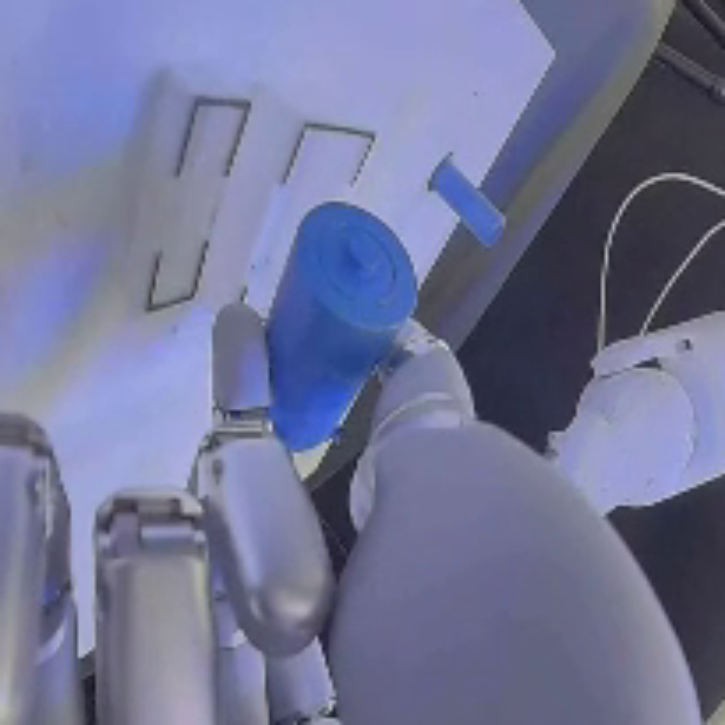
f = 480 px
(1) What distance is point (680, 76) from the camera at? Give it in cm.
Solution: The depth is 58.4 centimetres.
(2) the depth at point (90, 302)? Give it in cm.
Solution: Point (90, 302) sits about 12.7 centimetres away.
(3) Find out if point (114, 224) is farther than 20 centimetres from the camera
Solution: No.
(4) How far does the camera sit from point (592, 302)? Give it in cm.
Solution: Estimated at 72.6 centimetres.
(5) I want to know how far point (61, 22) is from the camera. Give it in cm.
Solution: About 7.8 centimetres from the camera.
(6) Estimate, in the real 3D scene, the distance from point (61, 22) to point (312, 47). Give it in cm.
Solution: Best guess: 7.9 centimetres.
